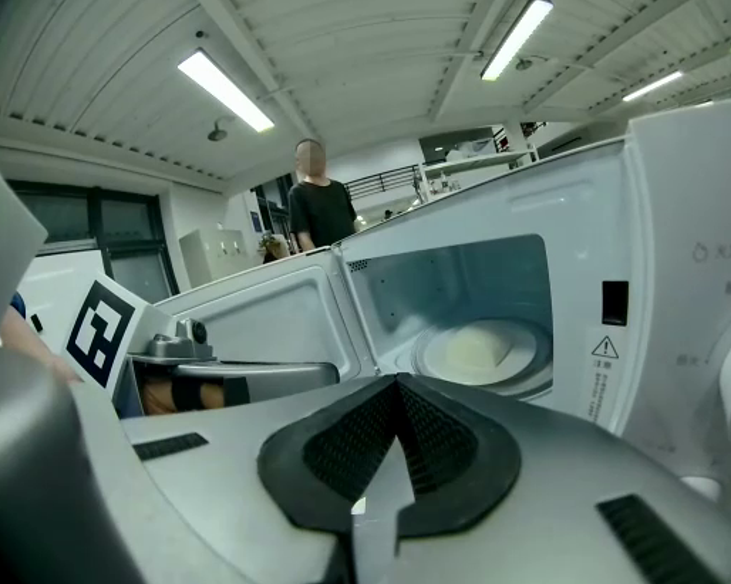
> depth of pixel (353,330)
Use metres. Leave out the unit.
0.351
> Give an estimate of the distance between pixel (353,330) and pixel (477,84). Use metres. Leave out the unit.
3.320
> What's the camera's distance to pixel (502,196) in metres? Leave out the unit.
0.089
